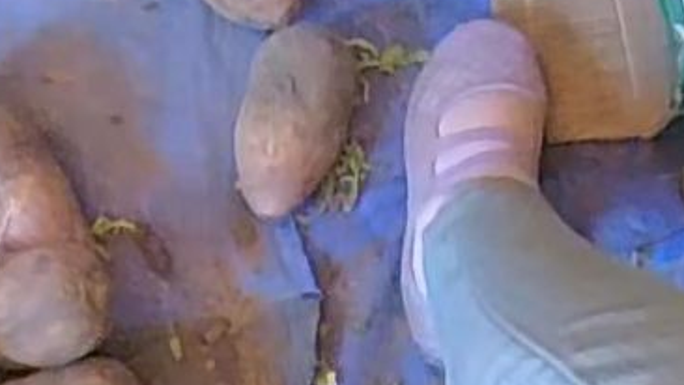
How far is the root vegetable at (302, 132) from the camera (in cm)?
72.3
